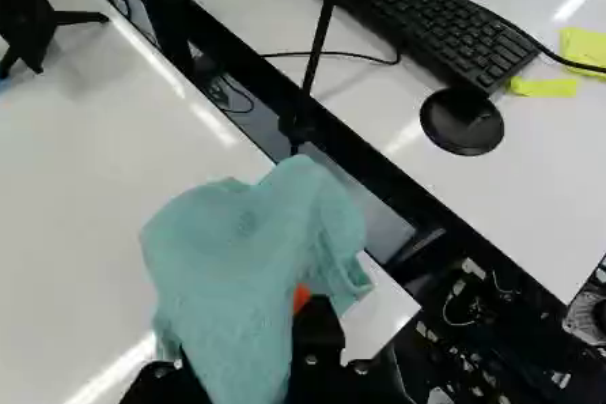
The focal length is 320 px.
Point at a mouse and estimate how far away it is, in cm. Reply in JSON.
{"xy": [459, 119], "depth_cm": 35.5}
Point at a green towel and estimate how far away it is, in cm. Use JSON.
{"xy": [230, 248], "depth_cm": 14.4}
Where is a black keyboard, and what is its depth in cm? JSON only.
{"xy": [450, 34], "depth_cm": 36.9}
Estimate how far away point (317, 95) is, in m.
0.374
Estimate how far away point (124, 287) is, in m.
0.310
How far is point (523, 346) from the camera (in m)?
0.773
